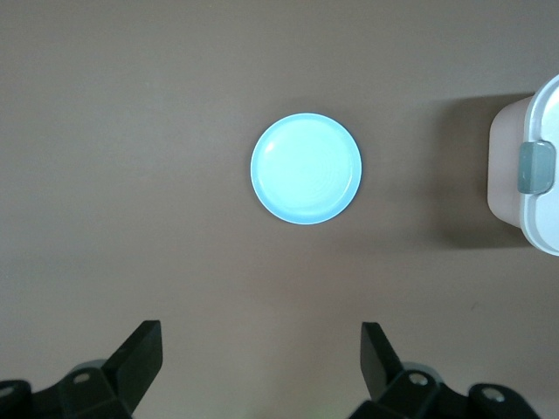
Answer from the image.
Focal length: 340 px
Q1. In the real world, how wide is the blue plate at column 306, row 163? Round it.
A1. 19 centimetres

